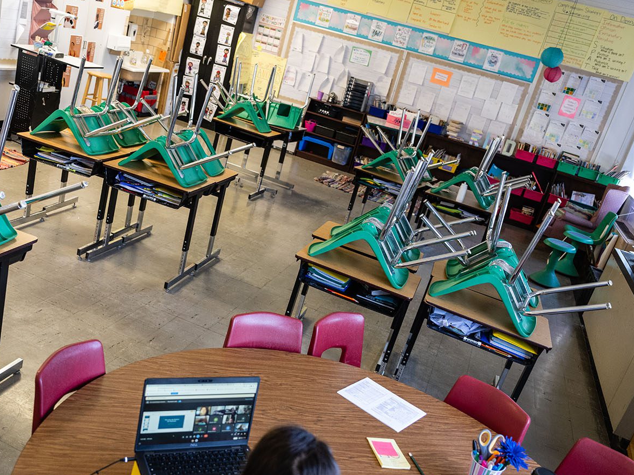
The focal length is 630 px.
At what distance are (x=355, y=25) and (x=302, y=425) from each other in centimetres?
905

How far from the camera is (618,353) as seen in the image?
5.05 meters

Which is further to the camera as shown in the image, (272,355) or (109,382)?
(272,355)

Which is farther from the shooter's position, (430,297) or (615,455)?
(430,297)

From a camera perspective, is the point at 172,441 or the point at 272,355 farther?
the point at 272,355

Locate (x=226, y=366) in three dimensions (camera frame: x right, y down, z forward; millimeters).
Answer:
(-356, 505, 2424)

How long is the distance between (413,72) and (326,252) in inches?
270

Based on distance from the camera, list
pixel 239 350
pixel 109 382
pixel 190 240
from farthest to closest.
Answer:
pixel 190 240 > pixel 239 350 > pixel 109 382

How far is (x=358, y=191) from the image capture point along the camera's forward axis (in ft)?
29.7

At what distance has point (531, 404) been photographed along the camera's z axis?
185 inches

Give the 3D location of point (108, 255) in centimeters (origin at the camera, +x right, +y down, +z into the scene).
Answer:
(-175, 15, 514)

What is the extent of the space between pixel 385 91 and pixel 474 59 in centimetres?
142

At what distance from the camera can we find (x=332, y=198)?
343 inches

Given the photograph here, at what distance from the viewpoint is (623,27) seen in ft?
30.9

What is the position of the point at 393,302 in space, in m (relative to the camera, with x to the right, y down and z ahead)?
(0.47, 0.40, 3.95)

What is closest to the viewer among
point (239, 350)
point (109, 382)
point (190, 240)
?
point (109, 382)

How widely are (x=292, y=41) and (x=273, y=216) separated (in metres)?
4.50

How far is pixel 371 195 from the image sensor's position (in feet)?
28.7

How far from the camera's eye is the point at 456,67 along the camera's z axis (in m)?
10.1

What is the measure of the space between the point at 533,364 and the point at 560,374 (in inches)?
68.8

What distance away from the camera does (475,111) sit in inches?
402

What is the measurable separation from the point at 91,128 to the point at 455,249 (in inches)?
157

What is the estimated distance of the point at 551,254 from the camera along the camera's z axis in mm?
7971
